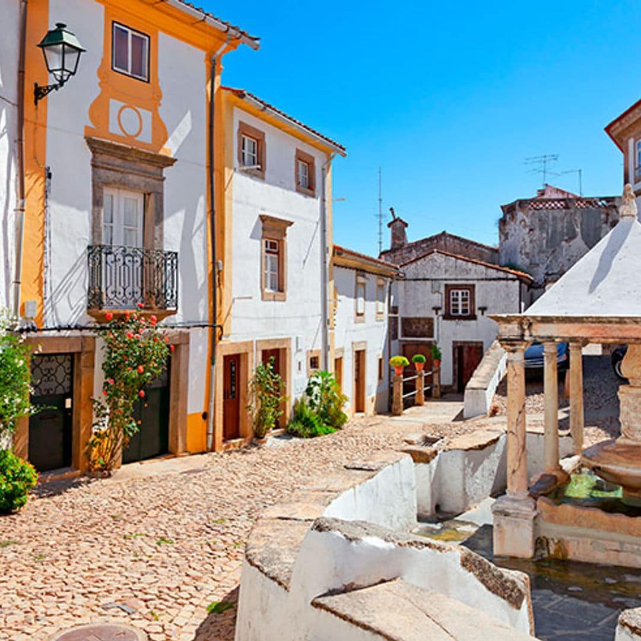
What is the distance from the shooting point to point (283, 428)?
15.6 m

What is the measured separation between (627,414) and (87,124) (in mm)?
9729

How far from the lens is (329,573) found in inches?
126

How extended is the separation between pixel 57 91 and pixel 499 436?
372 inches

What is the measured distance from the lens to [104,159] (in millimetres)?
10953

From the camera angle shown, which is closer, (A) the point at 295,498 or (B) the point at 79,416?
(A) the point at 295,498

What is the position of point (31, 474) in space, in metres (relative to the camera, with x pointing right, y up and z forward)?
(-4.10, -2.18, 8.59)

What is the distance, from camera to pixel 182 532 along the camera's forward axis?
7.35 metres

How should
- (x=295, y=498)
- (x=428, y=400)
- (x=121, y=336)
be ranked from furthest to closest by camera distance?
(x=428, y=400) > (x=121, y=336) > (x=295, y=498)

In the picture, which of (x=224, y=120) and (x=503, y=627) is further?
(x=224, y=120)

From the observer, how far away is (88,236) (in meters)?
10.8

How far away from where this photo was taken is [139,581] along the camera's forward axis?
584cm

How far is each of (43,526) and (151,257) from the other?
5.52 m

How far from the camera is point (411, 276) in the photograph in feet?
95.1

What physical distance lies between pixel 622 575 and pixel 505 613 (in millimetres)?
3472

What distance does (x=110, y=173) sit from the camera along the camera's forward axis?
36.4 feet

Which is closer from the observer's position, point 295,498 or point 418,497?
point 295,498

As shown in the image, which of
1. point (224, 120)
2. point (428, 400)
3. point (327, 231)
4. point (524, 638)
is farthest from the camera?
point (428, 400)

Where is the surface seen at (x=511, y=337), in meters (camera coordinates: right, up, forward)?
(2.27, -0.20, 7.20)

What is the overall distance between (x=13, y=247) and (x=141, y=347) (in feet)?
8.50

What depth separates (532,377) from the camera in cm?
2153

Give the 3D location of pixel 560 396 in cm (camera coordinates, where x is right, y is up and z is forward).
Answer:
(735, -234, 1858)

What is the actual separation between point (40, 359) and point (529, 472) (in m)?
8.61
